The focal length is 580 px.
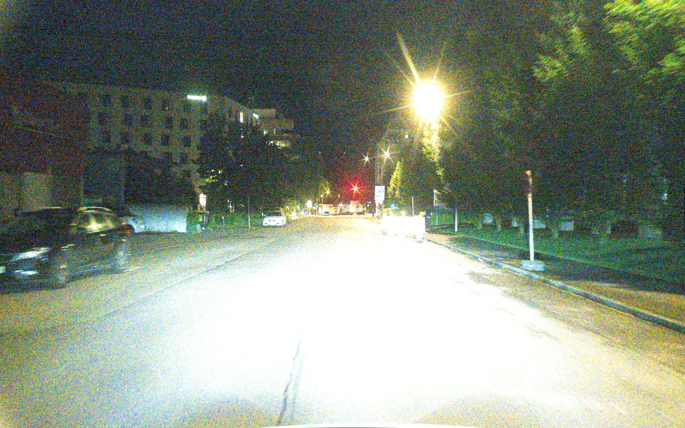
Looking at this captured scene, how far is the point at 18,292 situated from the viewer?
1031 centimetres

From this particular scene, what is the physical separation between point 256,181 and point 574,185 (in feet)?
130

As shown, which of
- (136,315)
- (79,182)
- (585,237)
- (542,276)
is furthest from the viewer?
(79,182)

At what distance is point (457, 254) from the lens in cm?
2028

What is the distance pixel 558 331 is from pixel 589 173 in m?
9.77

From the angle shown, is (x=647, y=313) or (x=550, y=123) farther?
(x=550, y=123)

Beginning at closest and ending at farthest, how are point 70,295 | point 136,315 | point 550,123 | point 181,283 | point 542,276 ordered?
point 136,315
point 70,295
point 181,283
point 542,276
point 550,123

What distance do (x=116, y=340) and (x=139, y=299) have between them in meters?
3.16

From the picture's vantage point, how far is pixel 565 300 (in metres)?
10.2

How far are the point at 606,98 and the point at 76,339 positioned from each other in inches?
533

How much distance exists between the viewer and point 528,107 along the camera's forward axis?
19.3 meters

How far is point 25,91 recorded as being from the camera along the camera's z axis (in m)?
26.8

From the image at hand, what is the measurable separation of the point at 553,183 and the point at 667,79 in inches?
351

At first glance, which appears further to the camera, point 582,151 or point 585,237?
point 585,237

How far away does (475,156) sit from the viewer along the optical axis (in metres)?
24.1

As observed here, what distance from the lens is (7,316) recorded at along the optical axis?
25.9ft

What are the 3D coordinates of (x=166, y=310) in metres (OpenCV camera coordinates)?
(-2.70, 1.41, 8.57)

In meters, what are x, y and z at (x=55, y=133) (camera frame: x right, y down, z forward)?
(-14.97, -3.75, 29.51)

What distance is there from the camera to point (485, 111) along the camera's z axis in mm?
23290

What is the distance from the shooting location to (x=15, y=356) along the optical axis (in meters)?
5.85

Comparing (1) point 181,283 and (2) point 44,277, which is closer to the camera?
(2) point 44,277

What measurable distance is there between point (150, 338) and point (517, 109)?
1567 centimetres

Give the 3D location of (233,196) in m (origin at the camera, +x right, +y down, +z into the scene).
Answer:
(-10.57, -1.24, 53.28)
